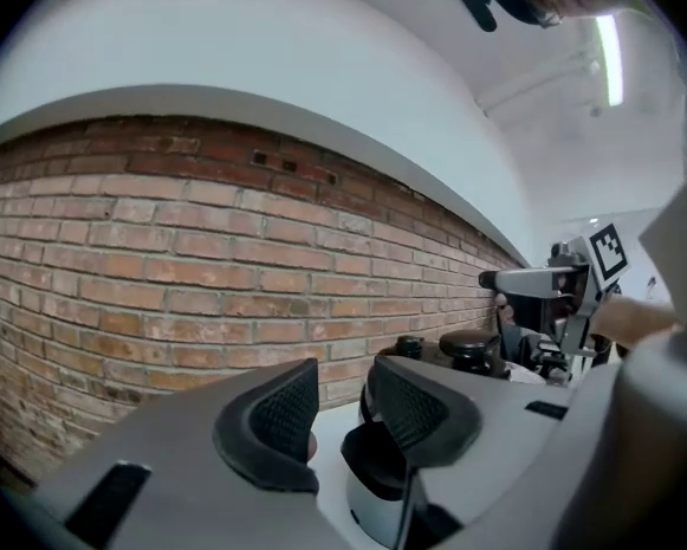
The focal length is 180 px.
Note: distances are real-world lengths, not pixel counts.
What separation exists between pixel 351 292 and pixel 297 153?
401 millimetres

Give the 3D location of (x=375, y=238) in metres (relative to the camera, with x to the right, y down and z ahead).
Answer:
(0.094, -0.109, 0.516)

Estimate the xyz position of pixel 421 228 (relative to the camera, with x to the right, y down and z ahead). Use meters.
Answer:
(0.291, -0.172, 0.622)

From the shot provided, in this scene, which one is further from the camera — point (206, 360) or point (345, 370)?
point (345, 370)

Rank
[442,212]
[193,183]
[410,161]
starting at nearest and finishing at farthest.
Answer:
[193,183] → [410,161] → [442,212]

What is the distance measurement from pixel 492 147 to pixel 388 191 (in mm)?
893

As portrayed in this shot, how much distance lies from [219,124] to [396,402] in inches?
23.70

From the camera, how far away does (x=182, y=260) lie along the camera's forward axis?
29.1 cm

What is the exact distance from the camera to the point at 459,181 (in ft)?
1.703

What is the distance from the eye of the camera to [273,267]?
0.382m

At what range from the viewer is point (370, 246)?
0.506m

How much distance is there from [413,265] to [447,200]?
0.287 m

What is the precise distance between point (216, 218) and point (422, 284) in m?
0.644

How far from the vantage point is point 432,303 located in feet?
2.110

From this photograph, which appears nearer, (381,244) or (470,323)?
(381,244)

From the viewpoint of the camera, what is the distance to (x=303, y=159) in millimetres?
417

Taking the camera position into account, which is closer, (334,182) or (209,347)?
(209,347)

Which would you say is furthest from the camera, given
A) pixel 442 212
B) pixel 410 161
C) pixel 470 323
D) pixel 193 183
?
pixel 470 323

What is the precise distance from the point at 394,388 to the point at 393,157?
0.501 meters

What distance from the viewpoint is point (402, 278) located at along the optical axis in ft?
1.848

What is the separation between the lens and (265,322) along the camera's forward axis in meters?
0.367

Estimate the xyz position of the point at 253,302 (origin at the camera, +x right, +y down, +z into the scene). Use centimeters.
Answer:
(-19.2, 5.9, 35.7)

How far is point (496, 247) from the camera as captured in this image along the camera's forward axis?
3.430ft
